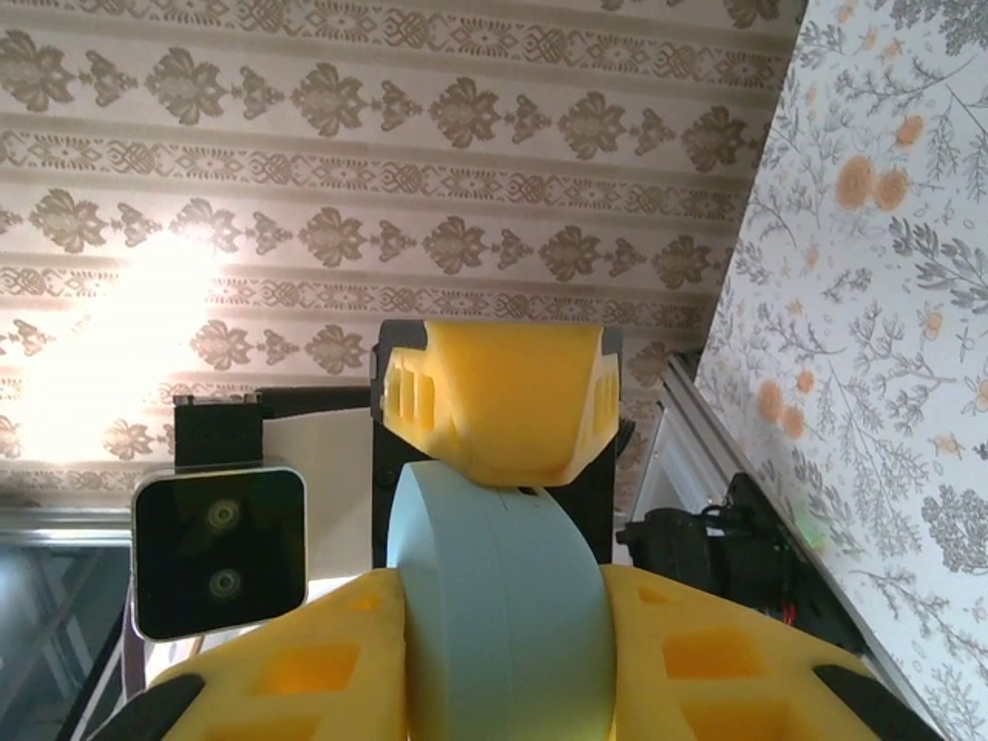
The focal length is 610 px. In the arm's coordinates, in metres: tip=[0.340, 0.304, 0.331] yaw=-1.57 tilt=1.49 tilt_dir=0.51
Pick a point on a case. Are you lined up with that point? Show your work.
Case: at (494, 649)
Going straight down, the gripper lands: right of the picture
Error right in the picture ≈ 0.018 m (measured in the arm's xy plane; from this camera angle, the point appears left of the landing spot)
Error up in the picture ≈ -0.011 m
Picture right, in the arm's axes = (cos(yaw), sin(yaw)) = (cos(-1.57), sin(-1.57)) = (0.001, -1.000)
Picture up, in the arm's axes = (-sin(yaw), cos(yaw)) = (1.000, 0.001)
Move = error right × picture right + error up × picture up = 0.018 × (0.001, -1.000) + (-0.011) × (1.000, 0.001) = (-0.011, -0.018) m
Goal = tip + move = (0.340, 0.304) + (-0.011, -0.018) = (0.329, 0.286) m
Distance to move = √((-0.011)² + (-0.018)²) = 0.021 m
Lined up (within 0.02 m)? 0.021 ≥ 0.02, so no
